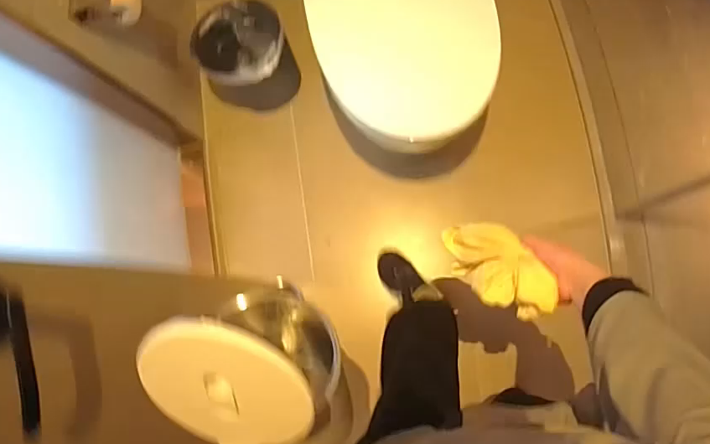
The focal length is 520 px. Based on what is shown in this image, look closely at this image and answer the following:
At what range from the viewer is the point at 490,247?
66.2cm

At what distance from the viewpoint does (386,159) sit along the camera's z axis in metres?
1.337

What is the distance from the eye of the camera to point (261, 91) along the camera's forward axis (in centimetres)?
133.8

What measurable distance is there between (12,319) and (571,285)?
0.573m

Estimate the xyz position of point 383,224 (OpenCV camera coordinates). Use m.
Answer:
(0.072, 0.007, 1.331)

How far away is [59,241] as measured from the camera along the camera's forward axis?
77.9 centimetres

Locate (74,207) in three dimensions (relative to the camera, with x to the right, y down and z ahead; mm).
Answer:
(-484, -50, 808)

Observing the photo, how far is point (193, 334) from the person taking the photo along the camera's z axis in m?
0.307

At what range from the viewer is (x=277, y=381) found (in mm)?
314

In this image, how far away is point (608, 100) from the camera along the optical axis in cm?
128.2

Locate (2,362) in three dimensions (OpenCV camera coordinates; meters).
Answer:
(-0.293, 0.097, 0.342)

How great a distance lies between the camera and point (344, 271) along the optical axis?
1314 millimetres

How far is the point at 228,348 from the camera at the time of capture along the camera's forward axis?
1.013ft
